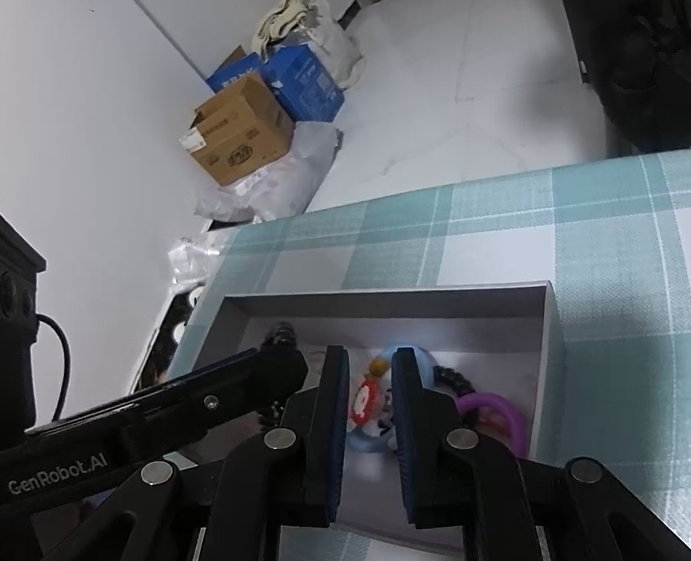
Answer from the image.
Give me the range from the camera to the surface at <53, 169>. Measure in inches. about 32.0 in
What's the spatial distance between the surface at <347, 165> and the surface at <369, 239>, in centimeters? about 90.8 cm
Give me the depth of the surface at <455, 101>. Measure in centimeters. about 105.7 cm
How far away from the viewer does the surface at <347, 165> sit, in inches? about 45.1 in
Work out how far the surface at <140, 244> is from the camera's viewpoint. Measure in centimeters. about 104.2 cm
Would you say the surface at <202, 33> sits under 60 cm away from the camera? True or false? false
